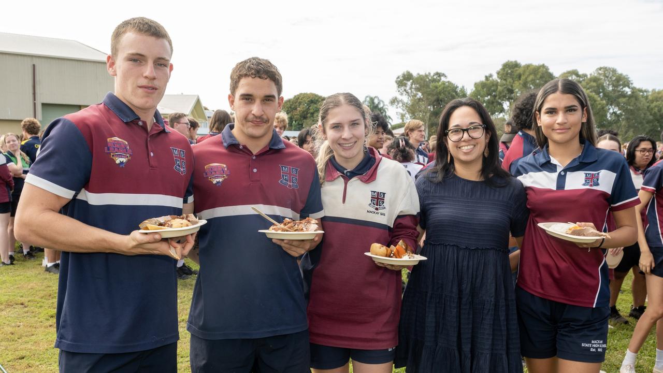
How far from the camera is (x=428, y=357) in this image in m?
2.82

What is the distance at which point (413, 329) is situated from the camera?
2.91 m

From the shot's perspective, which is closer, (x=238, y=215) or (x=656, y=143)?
(x=238, y=215)

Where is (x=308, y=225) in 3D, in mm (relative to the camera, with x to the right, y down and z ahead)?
(-131, 228, 2479)

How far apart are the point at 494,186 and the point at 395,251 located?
88cm

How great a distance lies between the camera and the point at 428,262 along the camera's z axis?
2943 mm

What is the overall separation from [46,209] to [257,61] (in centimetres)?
143

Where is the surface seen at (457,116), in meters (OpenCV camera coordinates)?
(0.90, -0.50, 3.03)

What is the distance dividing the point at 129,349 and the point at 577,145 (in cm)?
312

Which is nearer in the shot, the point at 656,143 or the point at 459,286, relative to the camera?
the point at 459,286

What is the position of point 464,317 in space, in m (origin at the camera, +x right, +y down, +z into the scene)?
(0.88, 0.86, 2.80)

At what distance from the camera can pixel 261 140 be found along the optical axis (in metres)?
2.72

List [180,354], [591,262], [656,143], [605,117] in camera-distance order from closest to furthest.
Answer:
[591,262]
[180,354]
[656,143]
[605,117]

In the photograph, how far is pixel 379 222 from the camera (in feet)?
9.43

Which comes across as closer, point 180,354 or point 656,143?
point 180,354

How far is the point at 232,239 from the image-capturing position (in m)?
2.51

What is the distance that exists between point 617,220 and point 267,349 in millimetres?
2536

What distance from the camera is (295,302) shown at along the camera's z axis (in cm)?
259

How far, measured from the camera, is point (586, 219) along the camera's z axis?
2.90 m

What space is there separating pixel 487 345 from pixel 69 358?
2358mm

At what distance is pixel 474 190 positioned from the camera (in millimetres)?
2932

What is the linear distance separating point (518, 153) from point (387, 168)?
2211 millimetres

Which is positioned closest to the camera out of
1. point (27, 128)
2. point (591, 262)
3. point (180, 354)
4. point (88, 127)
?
point (88, 127)
